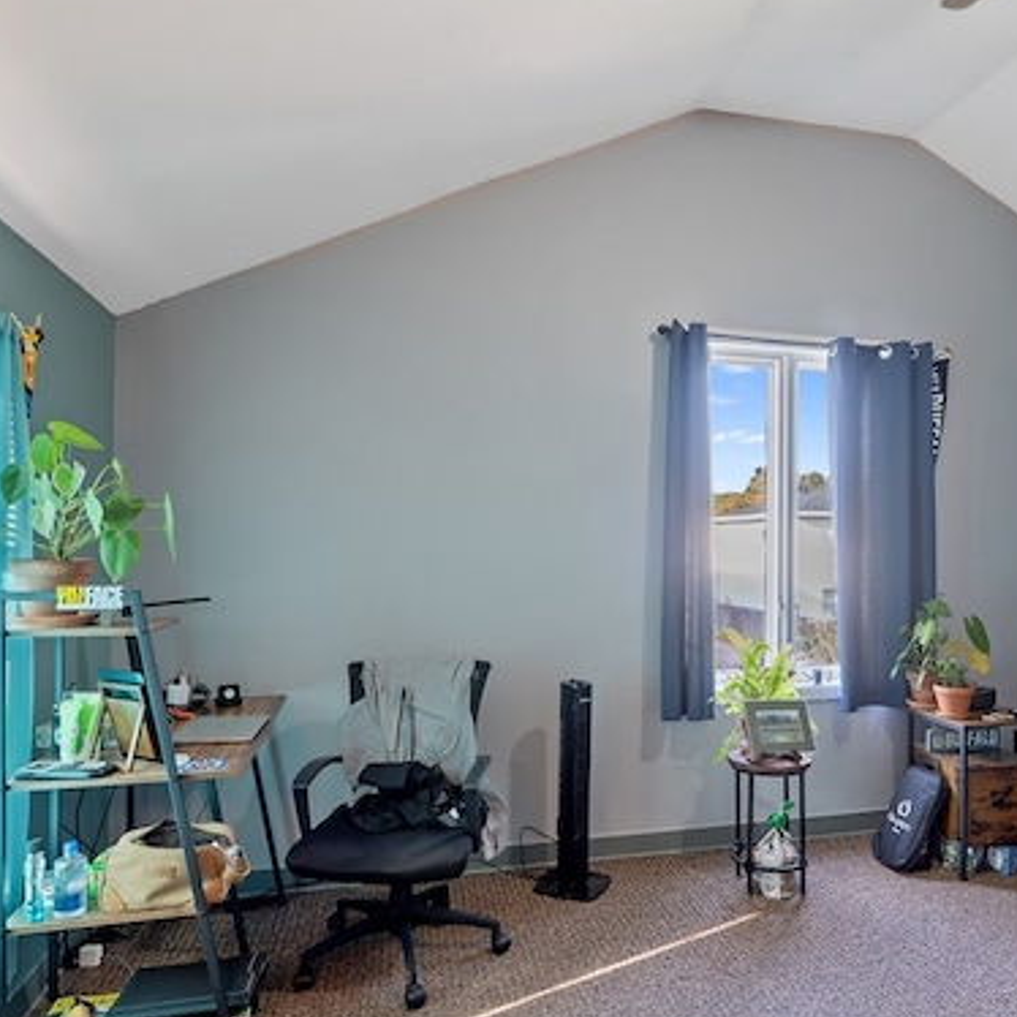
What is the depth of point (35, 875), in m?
2.127
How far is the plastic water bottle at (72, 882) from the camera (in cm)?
213.8
